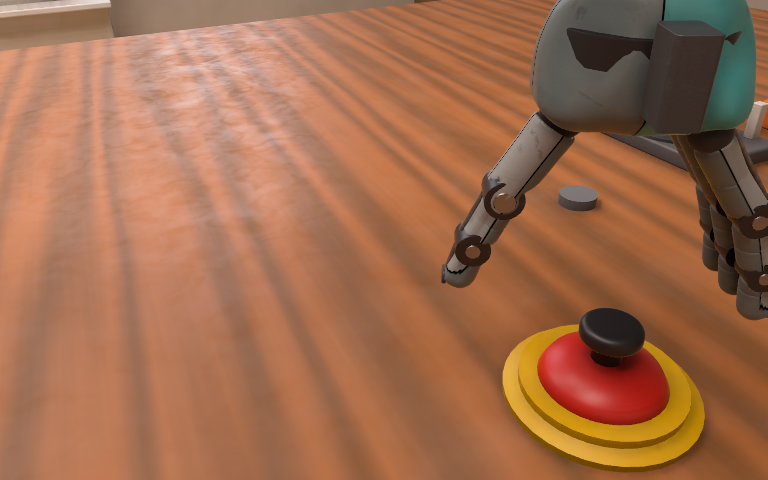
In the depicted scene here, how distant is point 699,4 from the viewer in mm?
196

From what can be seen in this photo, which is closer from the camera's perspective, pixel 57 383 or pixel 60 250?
pixel 57 383

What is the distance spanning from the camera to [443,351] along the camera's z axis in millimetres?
363

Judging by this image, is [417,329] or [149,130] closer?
[417,329]

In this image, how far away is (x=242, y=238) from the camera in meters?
0.484

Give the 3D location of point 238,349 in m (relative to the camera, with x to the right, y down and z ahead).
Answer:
(-0.089, 0.067, 0.369)

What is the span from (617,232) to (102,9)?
3781 mm

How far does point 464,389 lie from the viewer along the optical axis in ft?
1.102

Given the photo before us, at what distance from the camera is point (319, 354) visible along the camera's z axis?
0.364 metres

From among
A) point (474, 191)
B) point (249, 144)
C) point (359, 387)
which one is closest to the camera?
point (359, 387)

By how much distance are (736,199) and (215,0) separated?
473.2 cm

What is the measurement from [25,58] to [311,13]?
13.221 ft

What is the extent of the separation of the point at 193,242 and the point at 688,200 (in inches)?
16.41

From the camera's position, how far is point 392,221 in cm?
50.1

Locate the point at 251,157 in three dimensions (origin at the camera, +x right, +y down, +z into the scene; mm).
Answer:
(-137, -85, 625)

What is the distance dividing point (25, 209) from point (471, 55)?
672mm

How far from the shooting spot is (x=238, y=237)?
1.593 ft

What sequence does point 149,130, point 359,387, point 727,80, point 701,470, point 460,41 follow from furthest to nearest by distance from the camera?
point 460,41 > point 149,130 > point 359,387 > point 701,470 > point 727,80

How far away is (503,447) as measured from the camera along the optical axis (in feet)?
0.988

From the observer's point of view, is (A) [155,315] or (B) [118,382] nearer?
(B) [118,382]

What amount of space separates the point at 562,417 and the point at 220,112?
1.932 ft

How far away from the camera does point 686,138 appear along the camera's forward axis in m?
0.229

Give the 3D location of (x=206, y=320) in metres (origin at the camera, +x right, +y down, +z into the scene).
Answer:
(-0.116, 0.053, 0.395)
